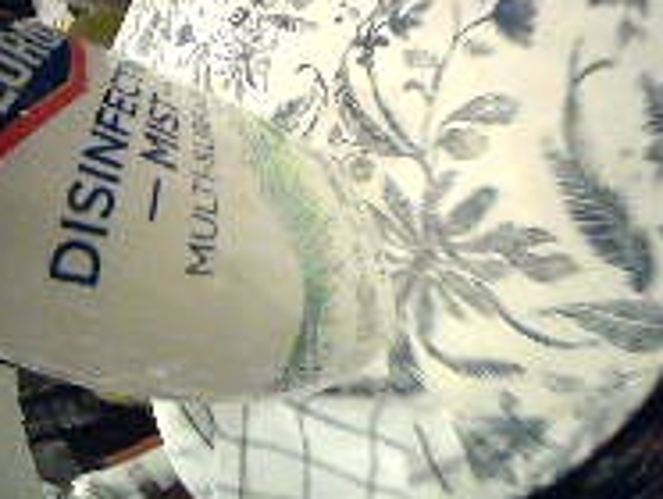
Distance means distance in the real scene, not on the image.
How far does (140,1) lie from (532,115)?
649 mm

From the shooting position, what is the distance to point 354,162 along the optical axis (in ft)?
0.540

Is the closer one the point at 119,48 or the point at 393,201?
the point at 393,201

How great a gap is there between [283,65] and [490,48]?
0.488 feet

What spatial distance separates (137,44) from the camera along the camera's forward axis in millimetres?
297

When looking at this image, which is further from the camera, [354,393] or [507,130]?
[354,393]

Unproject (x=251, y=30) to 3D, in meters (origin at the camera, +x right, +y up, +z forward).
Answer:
(-0.071, 0.193, 0.181)

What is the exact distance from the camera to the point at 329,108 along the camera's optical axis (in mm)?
164

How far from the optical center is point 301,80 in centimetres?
16.9

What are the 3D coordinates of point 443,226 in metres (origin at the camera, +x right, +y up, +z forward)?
(0.064, 0.011, 0.148)

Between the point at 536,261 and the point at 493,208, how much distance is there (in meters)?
0.038

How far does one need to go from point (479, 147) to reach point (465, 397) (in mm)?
153

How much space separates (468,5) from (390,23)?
5.2cm

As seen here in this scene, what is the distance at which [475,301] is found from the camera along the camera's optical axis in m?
0.147

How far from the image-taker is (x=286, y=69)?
17.3 centimetres

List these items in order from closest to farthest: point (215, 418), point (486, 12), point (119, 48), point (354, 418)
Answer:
point (486, 12) → point (354, 418) → point (215, 418) → point (119, 48)

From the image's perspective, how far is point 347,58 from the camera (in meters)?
0.150

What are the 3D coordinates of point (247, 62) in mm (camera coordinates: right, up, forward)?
(-73, 161, 189)

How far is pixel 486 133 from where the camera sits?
0.125 meters

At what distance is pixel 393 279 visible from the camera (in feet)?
0.552

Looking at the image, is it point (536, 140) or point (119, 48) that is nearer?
point (536, 140)

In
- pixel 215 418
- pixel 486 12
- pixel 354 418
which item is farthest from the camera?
pixel 215 418

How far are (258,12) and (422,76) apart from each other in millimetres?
168
